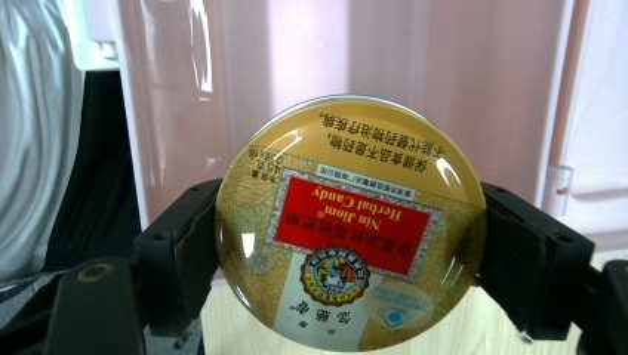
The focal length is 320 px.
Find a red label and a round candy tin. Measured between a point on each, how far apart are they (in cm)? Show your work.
Red label: pixel (331, 216), depth ≈ 7.0 cm
Round candy tin: pixel (351, 219), depth ≈ 7.0 cm
Difference across the image ≈ 0.5 cm
Depth difference = 7.0 − 7.0 = 0.0 cm
Straight-line distance = √(difference across the image² + depth difference²) = √(0.5² + 0.0²) = 0.5 cm
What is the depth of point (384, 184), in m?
0.068
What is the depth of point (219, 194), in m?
0.074
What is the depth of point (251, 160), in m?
0.070
